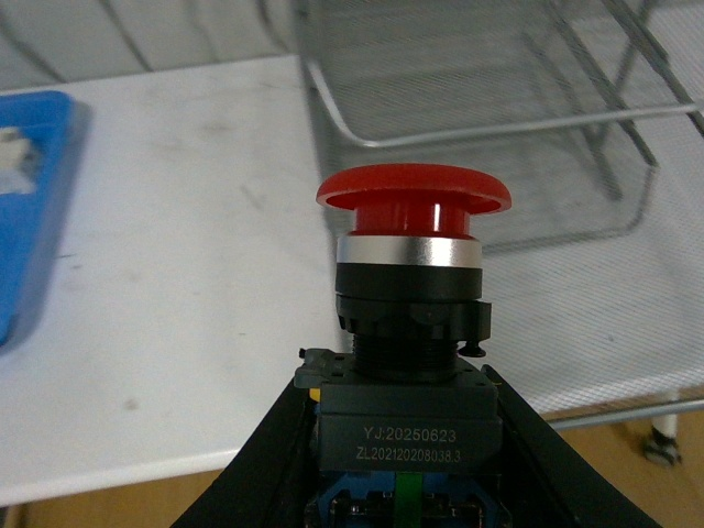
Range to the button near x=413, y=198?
roughly 8 cm
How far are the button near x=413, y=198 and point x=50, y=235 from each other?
roughly 46 cm
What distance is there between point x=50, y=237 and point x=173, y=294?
roughly 15 cm
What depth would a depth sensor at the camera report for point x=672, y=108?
roughly 26 cm
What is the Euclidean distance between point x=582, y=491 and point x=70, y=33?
roughly 62 cm
